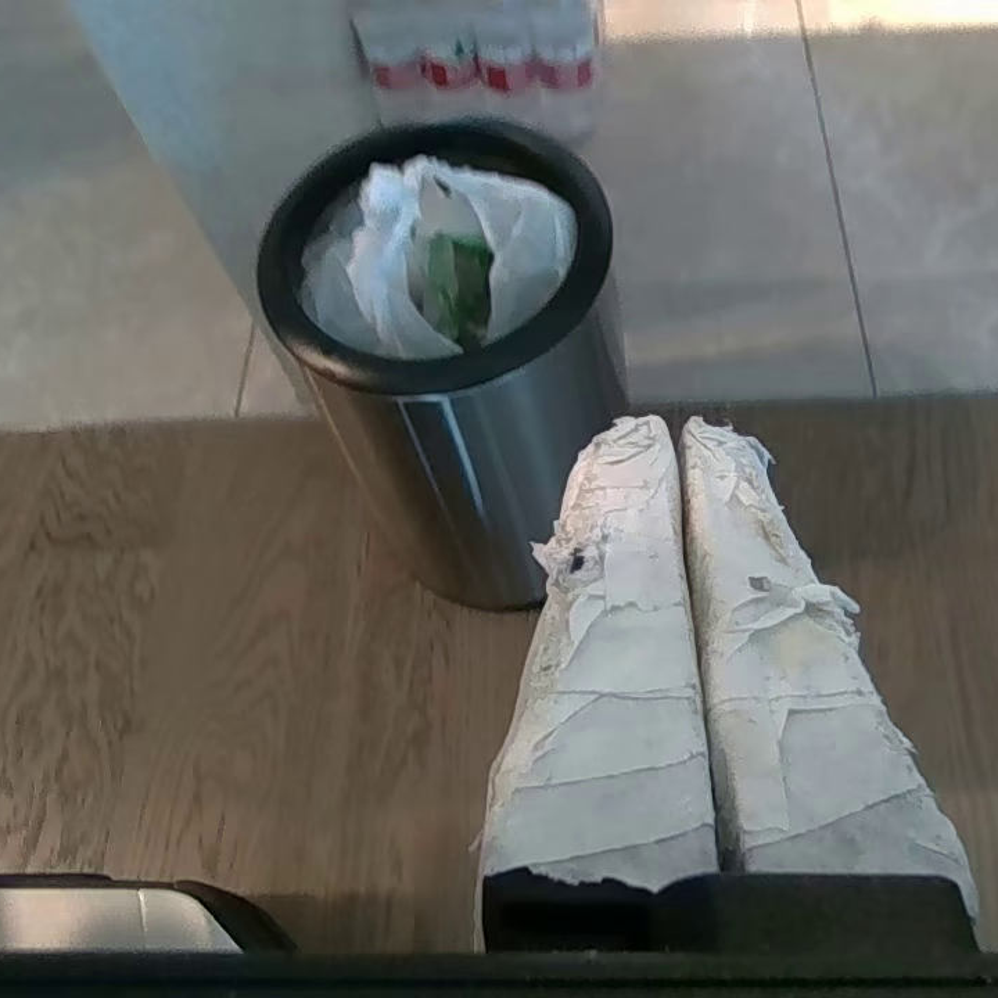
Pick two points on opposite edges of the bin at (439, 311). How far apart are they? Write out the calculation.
True size ≈ 36.5 cm
Edges: (425, 125), (462, 601)
Apparent size = √((462 − 425)² + (601 − 125)²) = 477 px
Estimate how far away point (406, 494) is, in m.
0.600
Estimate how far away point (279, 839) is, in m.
0.694
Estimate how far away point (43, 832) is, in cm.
70.4
